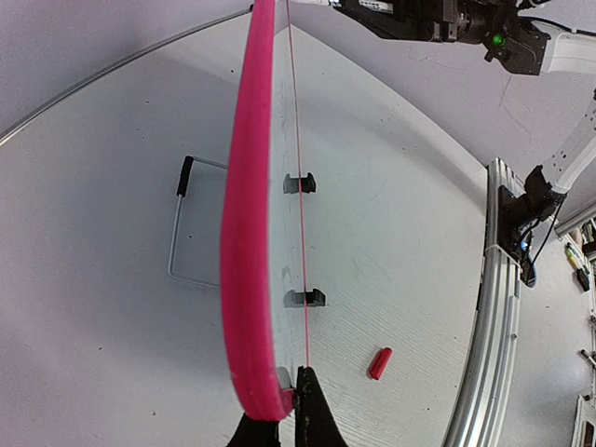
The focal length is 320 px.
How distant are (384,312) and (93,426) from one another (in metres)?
0.353

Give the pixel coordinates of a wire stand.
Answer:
(175,228)

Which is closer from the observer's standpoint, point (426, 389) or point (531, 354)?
point (426, 389)

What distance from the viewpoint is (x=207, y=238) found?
346 millimetres

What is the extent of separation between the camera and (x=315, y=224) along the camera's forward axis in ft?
1.340

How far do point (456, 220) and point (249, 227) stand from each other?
0.580 meters

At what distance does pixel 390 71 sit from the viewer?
68.5 cm

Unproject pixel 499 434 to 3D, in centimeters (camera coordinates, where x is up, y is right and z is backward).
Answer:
(-32.8, 31.8, -32.8)

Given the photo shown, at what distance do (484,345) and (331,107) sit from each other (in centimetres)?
48.5

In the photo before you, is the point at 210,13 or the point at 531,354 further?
the point at 210,13

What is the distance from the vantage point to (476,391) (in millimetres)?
354

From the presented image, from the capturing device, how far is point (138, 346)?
262 millimetres

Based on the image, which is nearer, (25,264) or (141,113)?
(25,264)

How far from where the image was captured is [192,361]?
0.275 m

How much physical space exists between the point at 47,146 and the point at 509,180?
95.4cm

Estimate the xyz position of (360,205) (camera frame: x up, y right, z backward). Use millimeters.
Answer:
(18, 104, -456)

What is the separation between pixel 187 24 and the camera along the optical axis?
53.9 centimetres

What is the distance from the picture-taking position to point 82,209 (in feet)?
0.994

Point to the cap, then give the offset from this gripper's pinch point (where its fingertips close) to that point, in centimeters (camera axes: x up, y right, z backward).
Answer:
(380, 362), offset (-11.9, 10.6, -24.3)
